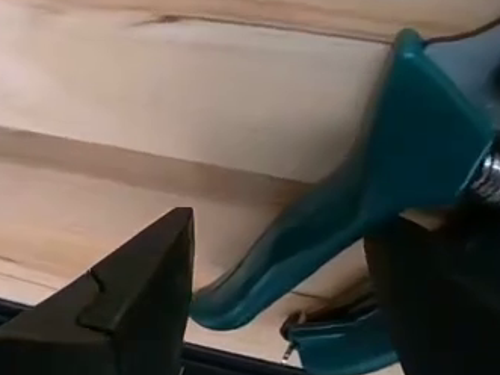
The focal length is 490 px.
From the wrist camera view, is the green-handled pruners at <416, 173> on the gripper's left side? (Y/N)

N

